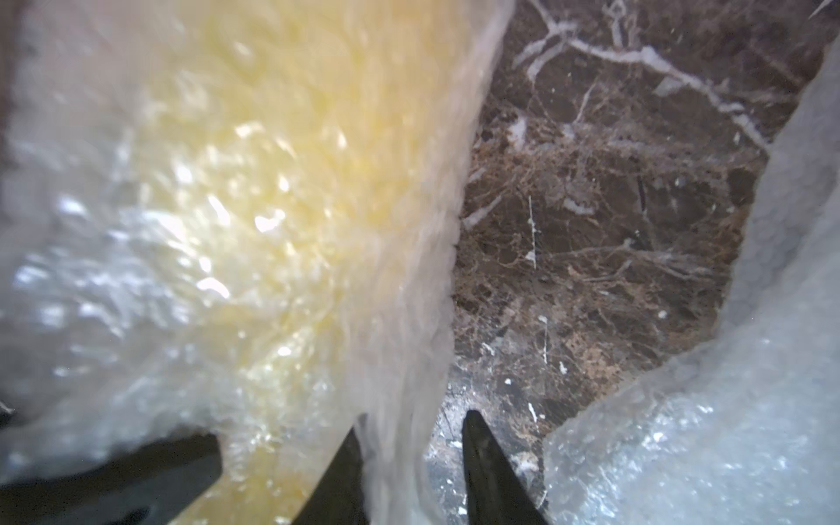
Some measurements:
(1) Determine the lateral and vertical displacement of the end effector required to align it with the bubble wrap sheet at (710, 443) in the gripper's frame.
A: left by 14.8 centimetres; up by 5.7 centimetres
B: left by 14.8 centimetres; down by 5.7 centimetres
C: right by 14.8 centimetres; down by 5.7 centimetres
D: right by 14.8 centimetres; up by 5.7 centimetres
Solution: C
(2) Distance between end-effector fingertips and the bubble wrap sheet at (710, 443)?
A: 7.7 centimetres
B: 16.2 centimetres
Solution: B
